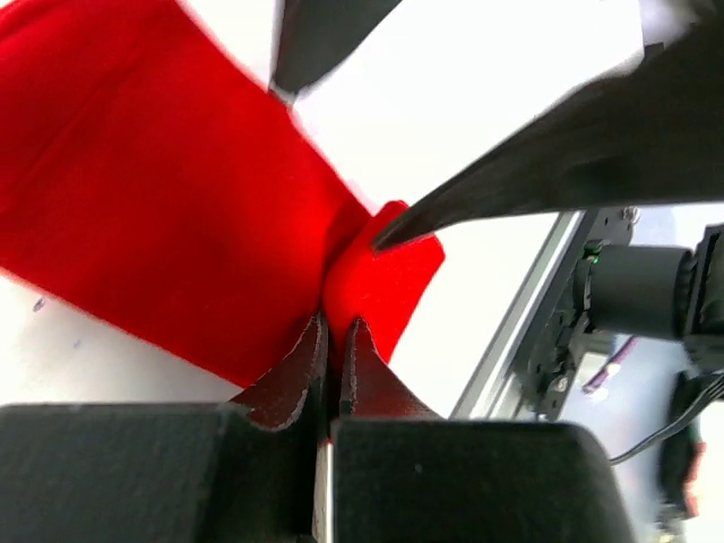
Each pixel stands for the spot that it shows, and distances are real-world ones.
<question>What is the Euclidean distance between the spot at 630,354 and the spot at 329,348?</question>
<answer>roughly 43.3 cm</answer>
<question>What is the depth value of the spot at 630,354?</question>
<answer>roughly 44.1 cm</answer>
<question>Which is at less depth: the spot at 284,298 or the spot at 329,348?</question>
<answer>the spot at 329,348</answer>
